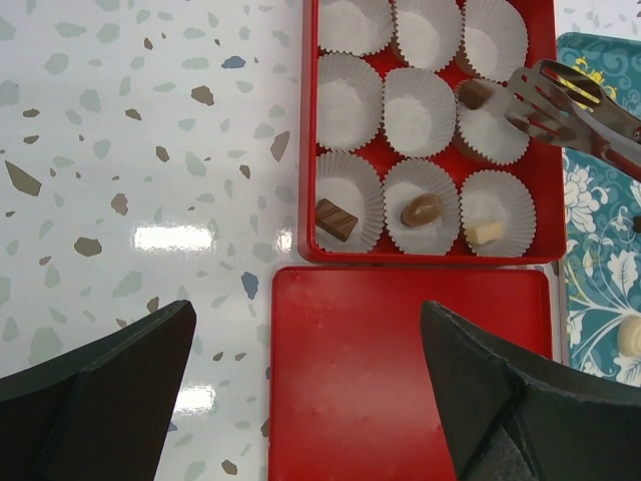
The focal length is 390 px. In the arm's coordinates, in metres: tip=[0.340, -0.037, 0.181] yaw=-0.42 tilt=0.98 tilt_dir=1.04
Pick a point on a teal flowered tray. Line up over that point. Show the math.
Teal flowered tray: at (602, 270)
Where the gripper would land: (279, 300)
Gap right in the picture ≈ 0.306 m
Gap up in the picture ≈ 0.029 m
Picture right, in the arm's axes = (cos(yaw), sin(yaw)) = (cos(-0.42), sin(-0.42)) = (0.913, -0.408)
Picture up, in the arm's axes = (-sin(yaw), cos(yaw)) = (0.408, 0.913)
Move = gap right × picture right + gap up × picture up = 0.306 × (0.913, -0.408) + 0.029 × (0.408, 0.913) = (0.291, -0.098) m
Goal = tip + move = (0.340, -0.037) + (0.291, -0.098) = (0.631, -0.135) m
Distance to move = √(0.291² + (-0.098)²) = 0.307 m
Already lined up (within 0.02 m)? 0.307 ≥ 0.02, so no
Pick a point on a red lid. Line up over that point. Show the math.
Red lid: at (355, 415)
Where the gripper would land: (279, 300)
Gap right in the picture ≈ 0.063 m
Gap up in the picture ≈ -0.092 m
Picture right, in the arm's axes = (cos(yaw), sin(yaw)) = (cos(-0.42), sin(-0.42)) = (0.913, -0.408)
Picture up, in the arm's axes = (-sin(yaw), cos(yaw)) = (0.408, 0.913)
Move = gap right × picture right + gap up × picture up = 0.063 × (0.913, -0.408) + (-0.092) × (0.408, 0.913) = (0.020, -0.110) m
Goal = tip + move = (0.340, -0.037) + (0.020, -0.110) = (0.360, -0.147) m
Distance to move = √(0.020² + (-0.110)²) = 0.112 m
Already lined up (within 0.02 m)? 0.112 ≥ 0.02, so no
